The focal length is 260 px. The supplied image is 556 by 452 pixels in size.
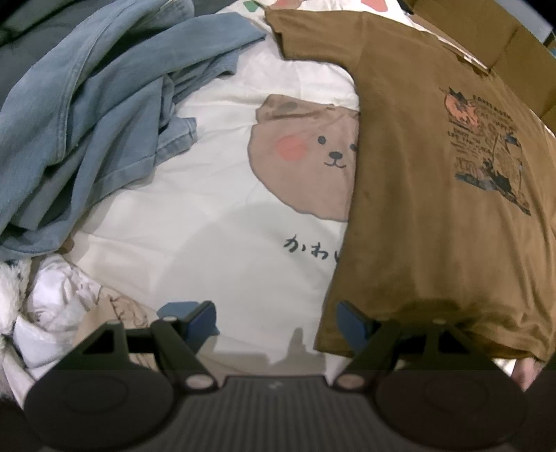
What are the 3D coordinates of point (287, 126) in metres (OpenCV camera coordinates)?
(0.010, -0.138, 0.303)

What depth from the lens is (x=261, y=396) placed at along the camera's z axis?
0.052 meters

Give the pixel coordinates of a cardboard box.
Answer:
(503, 41)

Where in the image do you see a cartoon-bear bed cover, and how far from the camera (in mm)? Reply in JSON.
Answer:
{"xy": [215, 243], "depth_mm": 261}

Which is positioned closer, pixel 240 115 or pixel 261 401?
pixel 261 401

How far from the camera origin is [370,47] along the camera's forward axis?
0.344m

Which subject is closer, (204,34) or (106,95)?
(106,95)

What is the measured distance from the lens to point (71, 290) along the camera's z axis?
0.207m

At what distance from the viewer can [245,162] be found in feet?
0.942

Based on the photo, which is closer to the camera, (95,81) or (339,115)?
(95,81)

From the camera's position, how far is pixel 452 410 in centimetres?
3.8

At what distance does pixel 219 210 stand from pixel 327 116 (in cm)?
18.6

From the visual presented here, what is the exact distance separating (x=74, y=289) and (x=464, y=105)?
0.635 metres

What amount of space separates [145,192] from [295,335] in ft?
0.754

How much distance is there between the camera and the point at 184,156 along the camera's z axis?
286mm

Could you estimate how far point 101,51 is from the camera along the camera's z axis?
15.1cm

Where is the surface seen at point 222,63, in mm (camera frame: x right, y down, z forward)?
(-83, -252, 306)

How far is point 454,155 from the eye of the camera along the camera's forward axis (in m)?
0.294

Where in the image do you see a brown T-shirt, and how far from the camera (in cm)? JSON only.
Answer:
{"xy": [434, 208], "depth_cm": 27.3}

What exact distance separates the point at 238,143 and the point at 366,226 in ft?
0.581
